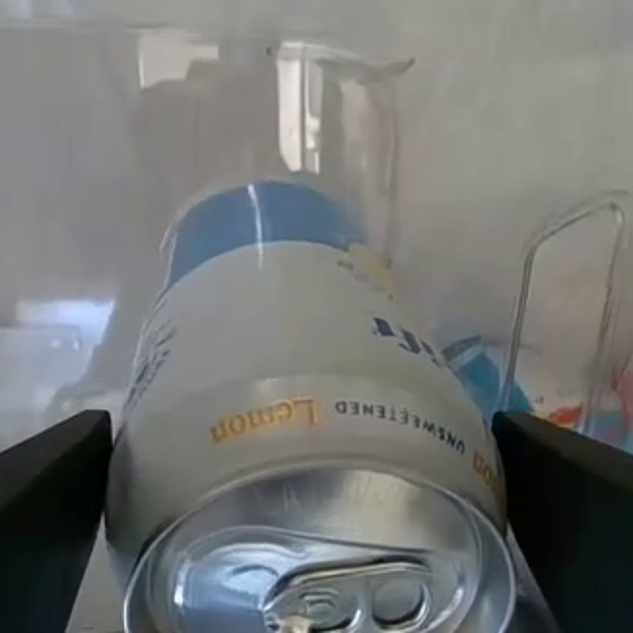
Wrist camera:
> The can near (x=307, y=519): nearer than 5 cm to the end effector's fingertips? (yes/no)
Yes
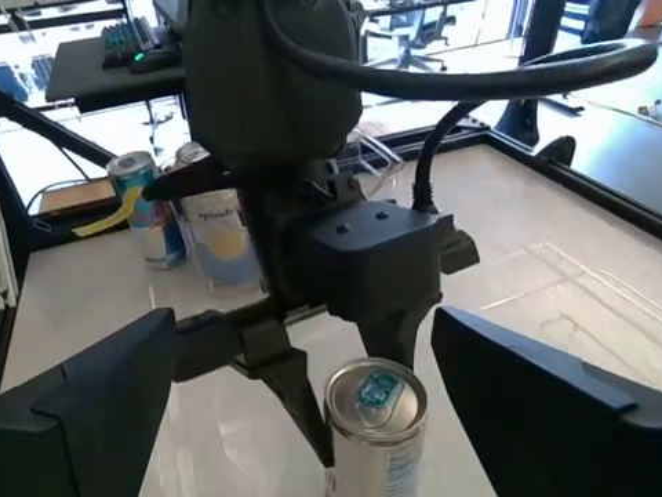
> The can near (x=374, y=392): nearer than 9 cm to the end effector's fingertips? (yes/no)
No
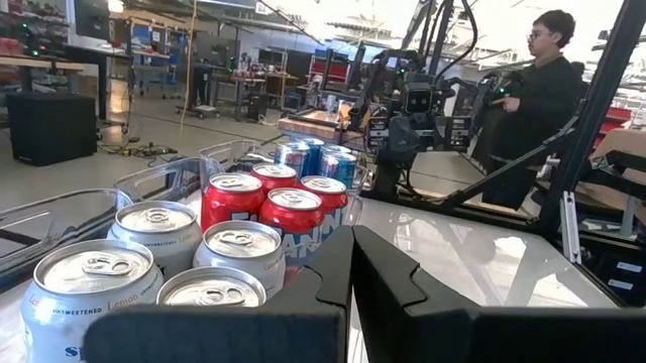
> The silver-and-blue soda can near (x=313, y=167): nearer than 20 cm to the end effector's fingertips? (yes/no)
No
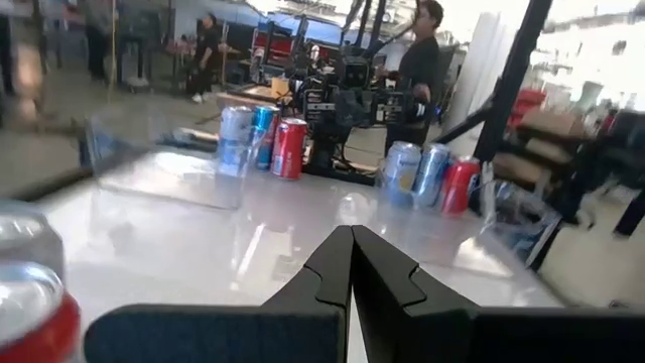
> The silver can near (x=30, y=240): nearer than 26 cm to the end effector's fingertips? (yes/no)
Yes
